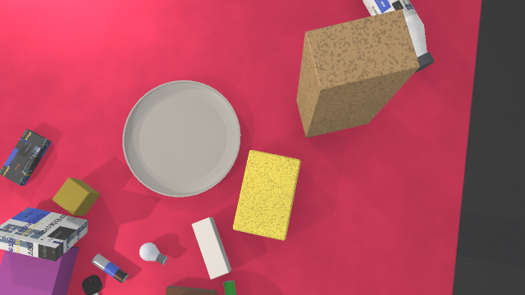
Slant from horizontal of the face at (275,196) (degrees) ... 0
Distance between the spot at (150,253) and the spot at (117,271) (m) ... 0.053
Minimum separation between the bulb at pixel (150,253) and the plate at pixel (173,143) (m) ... 0.065
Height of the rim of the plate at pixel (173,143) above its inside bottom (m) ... 0.009
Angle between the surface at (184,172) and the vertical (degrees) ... 90
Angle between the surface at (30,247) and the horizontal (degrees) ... 27
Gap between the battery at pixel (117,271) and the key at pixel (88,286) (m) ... 0.013
